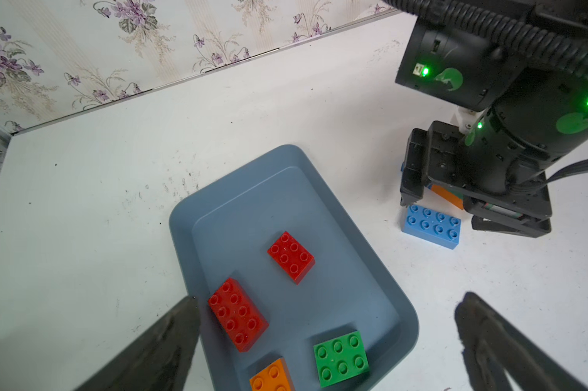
I need the image direction: is the orange brick @ column 274, row 375 up or down from the blue square brick @ column 428, row 224 in this shot?
Answer: down
Taking the blue square brick @ column 428, row 224 as the fixed target, in which direction, right or left, must the orange brick @ column 274, row 375 travel within the frame?
Answer: right
Would you say the green brick @ column 341, row 359 sits to the left of the claw? Yes or no?
Answer: no
Direction in the image for moving the green brick @ column 341, row 359 to the blue square brick @ column 428, row 224? Answer up or down.
Answer: up
